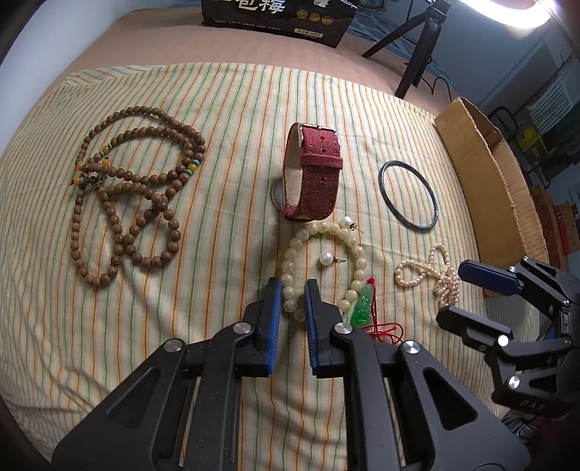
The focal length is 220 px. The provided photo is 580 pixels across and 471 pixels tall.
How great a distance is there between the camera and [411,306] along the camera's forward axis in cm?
13.8

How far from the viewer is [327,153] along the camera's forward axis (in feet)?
0.324

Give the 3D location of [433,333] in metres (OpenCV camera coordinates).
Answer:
(0.112, 0.082, 0.135)

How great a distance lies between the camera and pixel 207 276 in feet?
0.373

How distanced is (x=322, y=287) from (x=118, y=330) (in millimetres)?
124

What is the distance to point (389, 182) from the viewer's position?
0.173 meters

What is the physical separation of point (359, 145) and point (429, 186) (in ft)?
0.272

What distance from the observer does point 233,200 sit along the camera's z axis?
0.436ft

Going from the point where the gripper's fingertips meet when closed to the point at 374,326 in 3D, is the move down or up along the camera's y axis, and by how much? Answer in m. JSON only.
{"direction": "down", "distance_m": 0.028}

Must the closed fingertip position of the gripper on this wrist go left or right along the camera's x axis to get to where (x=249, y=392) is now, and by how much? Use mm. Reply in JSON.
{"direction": "left", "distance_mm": 22}

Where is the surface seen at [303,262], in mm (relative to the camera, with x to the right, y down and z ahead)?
(8, 20, 131)

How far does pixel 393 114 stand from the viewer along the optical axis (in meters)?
0.221

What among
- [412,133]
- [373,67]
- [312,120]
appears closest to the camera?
[312,120]

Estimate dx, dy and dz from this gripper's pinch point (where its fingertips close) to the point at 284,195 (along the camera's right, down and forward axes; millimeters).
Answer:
(-4, -55, 8)

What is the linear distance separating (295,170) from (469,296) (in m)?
0.201

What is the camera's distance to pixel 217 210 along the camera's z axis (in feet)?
0.420

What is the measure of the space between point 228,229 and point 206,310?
4.8cm

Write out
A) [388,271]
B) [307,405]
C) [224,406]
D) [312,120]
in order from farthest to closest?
[312,120] > [388,271] > [307,405] > [224,406]

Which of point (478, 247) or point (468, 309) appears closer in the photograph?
point (468, 309)

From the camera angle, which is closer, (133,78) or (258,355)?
(258,355)

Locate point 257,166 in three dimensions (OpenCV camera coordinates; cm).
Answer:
(-2.2, -4.2, 14.6)

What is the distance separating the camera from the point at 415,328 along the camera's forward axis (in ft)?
0.434

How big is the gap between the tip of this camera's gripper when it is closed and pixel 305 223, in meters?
0.041

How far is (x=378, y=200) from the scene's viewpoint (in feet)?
0.534

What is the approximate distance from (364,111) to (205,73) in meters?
0.168

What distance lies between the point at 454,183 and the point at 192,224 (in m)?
0.270

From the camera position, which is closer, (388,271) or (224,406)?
(224,406)
